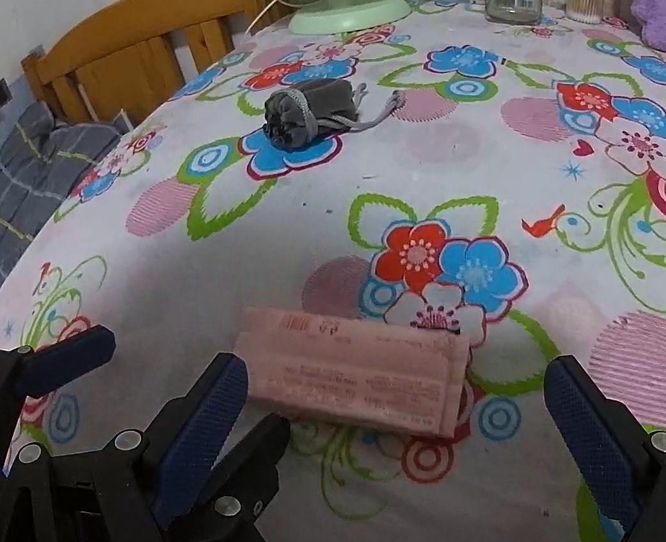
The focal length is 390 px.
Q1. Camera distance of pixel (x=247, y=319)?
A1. 164 millimeters

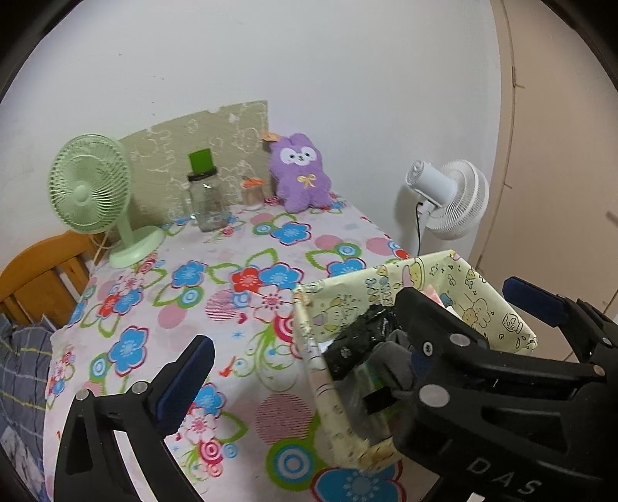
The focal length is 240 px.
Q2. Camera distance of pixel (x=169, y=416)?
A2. 63 millimeters

